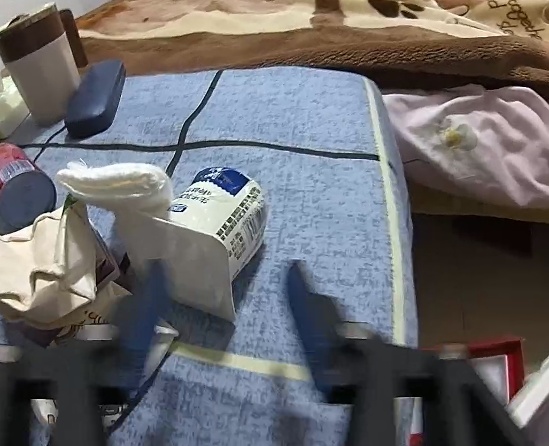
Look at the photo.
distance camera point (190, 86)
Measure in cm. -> approximately 32.1 cm
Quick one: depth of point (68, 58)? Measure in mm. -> approximately 286 mm
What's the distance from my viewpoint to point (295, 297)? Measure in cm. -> approximately 10.2 cm
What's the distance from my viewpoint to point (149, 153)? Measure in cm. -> approximately 25.4 cm
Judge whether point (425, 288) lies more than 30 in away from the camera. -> no
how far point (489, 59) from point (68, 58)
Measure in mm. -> approximately 566 mm
